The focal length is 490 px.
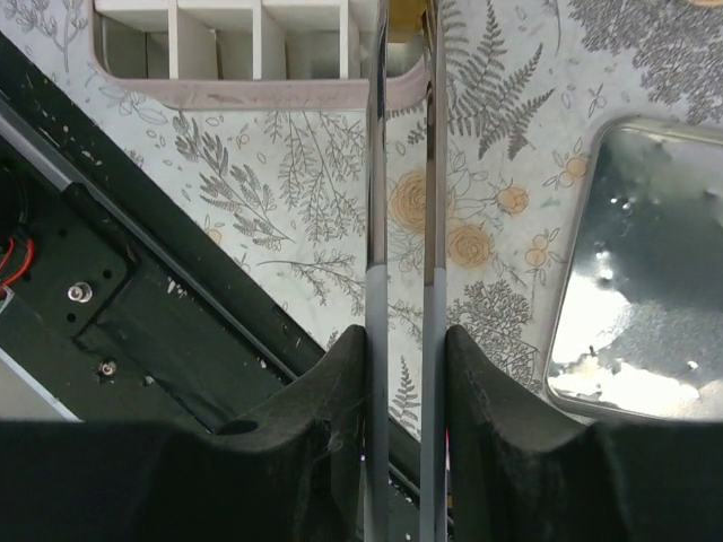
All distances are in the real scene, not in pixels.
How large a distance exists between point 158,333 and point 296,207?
128 millimetres

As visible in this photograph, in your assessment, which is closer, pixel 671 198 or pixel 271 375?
pixel 671 198

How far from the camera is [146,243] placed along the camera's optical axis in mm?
347

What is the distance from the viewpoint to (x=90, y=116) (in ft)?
1.113

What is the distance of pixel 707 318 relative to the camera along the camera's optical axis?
11.26 inches

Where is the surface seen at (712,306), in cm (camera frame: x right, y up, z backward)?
(22.0, -2.2, -28.5)

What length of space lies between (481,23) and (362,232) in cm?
14.8

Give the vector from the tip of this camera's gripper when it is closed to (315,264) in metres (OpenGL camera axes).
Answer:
(-0.043, 0.024, -0.175)

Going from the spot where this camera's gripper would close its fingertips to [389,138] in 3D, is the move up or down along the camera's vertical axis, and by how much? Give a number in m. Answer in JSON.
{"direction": "up", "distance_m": 0.104}

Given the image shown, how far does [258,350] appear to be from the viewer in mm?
339

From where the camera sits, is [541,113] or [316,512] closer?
[316,512]

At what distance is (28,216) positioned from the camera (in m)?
0.340

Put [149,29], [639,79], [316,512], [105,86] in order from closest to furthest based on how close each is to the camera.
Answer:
[316,512], [639,79], [149,29], [105,86]

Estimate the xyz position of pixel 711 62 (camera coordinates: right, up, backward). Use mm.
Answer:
(210, 126, -274)

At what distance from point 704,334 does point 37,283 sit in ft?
1.434

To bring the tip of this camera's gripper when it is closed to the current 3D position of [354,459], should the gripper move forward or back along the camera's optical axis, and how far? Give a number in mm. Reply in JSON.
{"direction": "back", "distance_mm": 49}

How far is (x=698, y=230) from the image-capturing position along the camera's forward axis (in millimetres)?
283

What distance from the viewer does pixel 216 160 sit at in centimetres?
32.8

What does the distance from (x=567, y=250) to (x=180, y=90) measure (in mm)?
247

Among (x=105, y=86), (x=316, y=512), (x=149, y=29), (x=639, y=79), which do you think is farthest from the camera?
(x=105, y=86)

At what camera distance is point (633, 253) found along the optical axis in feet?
0.952

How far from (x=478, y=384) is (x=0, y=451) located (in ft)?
0.250

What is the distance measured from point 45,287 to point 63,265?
20mm

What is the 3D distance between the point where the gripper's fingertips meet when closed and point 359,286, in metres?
0.172

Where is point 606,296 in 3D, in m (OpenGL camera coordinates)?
(0.155, -0.016, -0.295)

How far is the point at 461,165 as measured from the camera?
0.303m

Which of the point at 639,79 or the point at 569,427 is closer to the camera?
the point at 569,427
